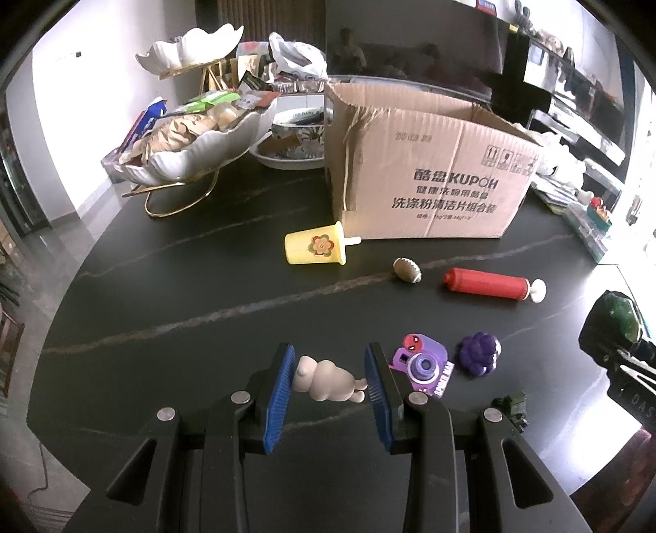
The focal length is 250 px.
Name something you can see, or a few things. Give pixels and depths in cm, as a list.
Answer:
- small dark green toy (510, 408): 13.6 cm
- open cardboard box (426, 172): 20.8 cm
- beige rabbit figurine (326, 379): 10.6 cm
- red pump (488, 284): 22.3 cm
- yellow popsicle toy (315, 246): 23.6 cm
- small football (407, 270): 23.6 cm

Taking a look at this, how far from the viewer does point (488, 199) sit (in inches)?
9.20

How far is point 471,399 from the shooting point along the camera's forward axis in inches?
6.79

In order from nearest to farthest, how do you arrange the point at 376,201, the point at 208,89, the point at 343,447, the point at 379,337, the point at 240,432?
the point at 240,432 < the point at 343,447 < the point at 379,337 < the point at 376,201 < the point at 208,89

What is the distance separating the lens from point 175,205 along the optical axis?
342mm

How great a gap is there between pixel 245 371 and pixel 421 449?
0.169 m

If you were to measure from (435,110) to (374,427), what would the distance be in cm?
37.9

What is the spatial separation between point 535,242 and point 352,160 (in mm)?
322

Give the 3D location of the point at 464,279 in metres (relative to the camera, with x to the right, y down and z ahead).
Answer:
(0.133, -0.006, 0.224)

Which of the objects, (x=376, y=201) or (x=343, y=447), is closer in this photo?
(x=343, y=447)

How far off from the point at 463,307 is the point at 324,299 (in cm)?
14.0

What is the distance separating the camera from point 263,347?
20.5cm

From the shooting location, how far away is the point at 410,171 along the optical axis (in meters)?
0.208

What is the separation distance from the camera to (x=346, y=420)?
16.9cm

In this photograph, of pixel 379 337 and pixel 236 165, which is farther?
pixel 236 165

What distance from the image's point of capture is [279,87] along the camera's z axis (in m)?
0.999

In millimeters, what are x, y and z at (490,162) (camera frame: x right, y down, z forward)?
(162, -123, 194)

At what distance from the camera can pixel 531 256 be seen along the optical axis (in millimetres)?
276
